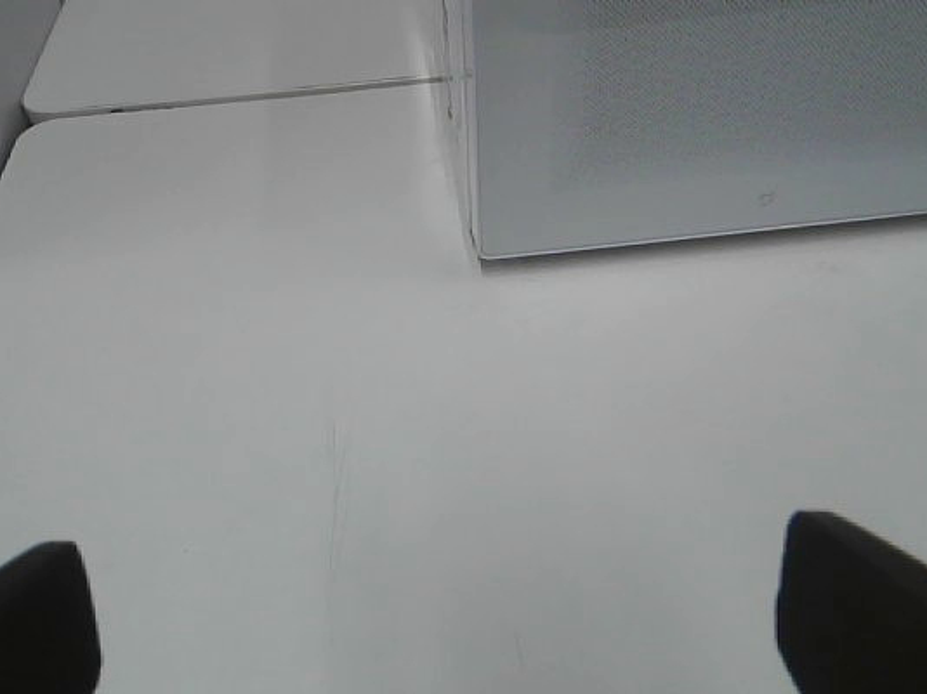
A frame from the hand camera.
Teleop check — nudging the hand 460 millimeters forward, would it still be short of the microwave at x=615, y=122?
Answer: No.
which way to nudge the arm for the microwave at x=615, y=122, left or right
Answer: Right.
